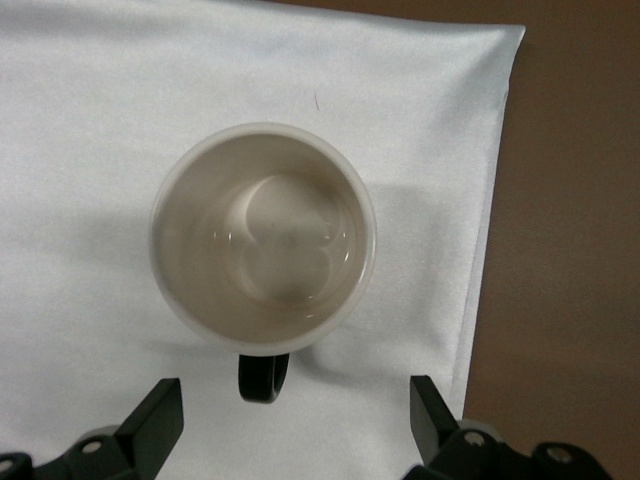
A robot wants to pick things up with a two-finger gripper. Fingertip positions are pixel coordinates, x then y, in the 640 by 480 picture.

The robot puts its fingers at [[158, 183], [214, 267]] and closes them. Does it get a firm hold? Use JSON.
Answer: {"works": false, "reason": "slips"}

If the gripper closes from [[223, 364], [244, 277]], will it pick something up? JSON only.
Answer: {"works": true}

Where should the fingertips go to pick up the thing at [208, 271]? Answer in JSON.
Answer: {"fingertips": [[146, 284], [227, 233]]}

